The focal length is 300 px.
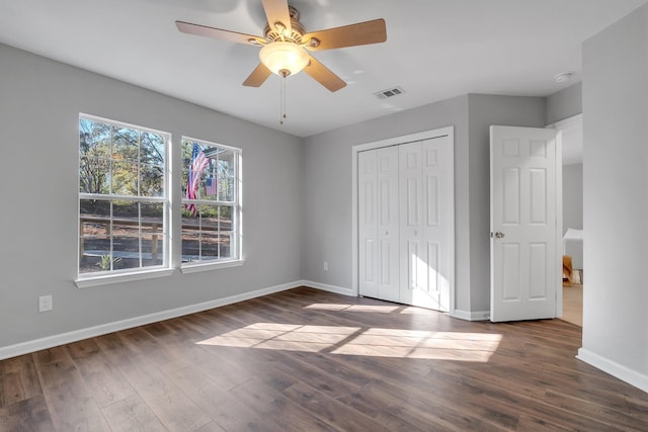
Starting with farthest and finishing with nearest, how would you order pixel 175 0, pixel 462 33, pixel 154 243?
pixel 154 243, pixel 462 33, pixel 175 0

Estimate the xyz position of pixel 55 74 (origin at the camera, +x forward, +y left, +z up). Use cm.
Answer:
(269, 244, 129)

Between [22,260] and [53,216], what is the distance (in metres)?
0.43

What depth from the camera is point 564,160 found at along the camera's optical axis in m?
6.29

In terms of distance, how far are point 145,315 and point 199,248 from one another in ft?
3.14

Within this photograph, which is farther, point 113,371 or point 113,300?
point 113,300

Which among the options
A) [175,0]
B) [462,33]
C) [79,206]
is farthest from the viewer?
[79,206]

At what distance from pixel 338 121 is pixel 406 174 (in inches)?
51.1

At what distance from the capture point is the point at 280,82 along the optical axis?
3.11m

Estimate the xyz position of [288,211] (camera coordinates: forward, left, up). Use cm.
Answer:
(495, 60, 7)

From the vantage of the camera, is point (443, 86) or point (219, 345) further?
point (443, 86)

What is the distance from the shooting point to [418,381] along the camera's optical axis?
208 centimetres

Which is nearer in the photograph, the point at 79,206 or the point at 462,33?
the point at 462,33

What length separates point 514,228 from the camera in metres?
3.28

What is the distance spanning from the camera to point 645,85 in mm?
2016

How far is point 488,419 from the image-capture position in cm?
169

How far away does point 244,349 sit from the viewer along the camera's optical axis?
103 inches

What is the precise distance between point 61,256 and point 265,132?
116 inches

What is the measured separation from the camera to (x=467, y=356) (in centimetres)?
246

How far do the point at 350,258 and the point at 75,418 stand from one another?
11.2ft

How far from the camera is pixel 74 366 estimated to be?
90.4 inches

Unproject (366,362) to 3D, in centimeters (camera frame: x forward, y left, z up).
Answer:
(237, -34, -118)

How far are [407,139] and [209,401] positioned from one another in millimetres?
3482
